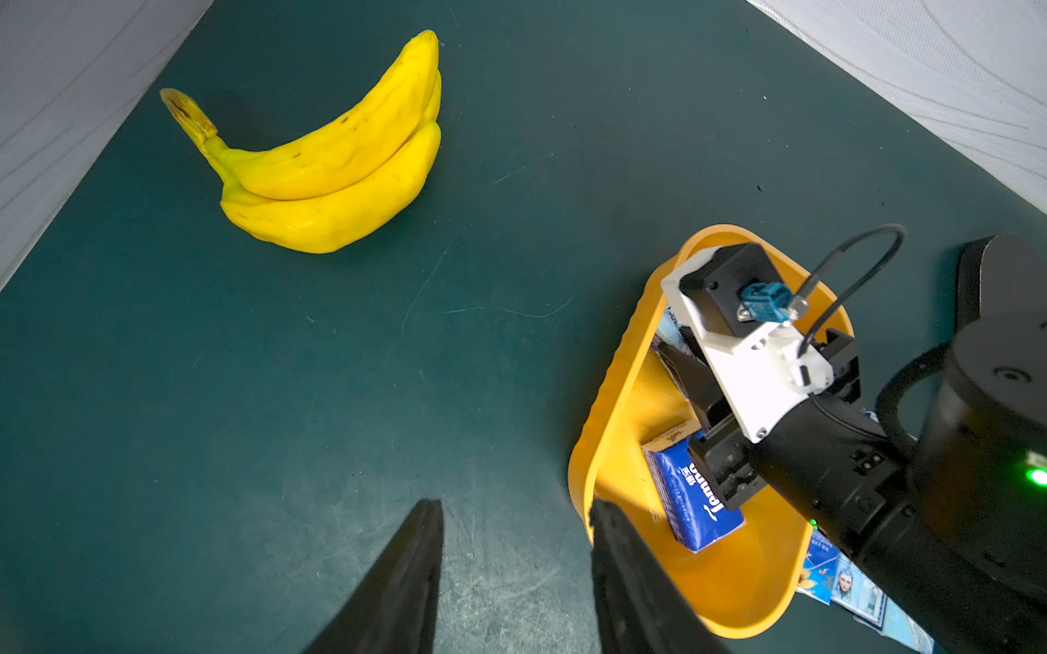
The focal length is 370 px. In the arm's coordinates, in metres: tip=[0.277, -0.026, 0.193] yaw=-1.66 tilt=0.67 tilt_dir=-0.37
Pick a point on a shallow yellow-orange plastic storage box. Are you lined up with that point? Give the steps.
Shallow yellow-orange plastic storage box: at (736, 580)
Spot straight below the gripper: (466, 436)
Error right in the picture: about 0.196 m
Error up in the picture: about -0.098 m
Picture right, in the arm's axes = (cos(yaw), sin(yaw)) = (cos(-1.66), sin(-1.66)) = (-0.089, -0.996)
Picture up, in the arm's axes = (-sin(yaw), cos(yaw)) = (0.996, -0.089)
Move = error right * picture right + error up * picture up = 0.196 * (-0.089, -0.996) + (-0.098) * (0.996, -0.089) = (-0.115, -0.186) m
New position = tip + move = (0.277, -0.026) + (-0.115, -0.186) = (0.162, -0.212) m
Distance to move = sqrt((-0.115)^2 + (-0.186)^2) = 0.219 m
Lined up (within 0.02 m)? 0.219 >= 0.02, so no
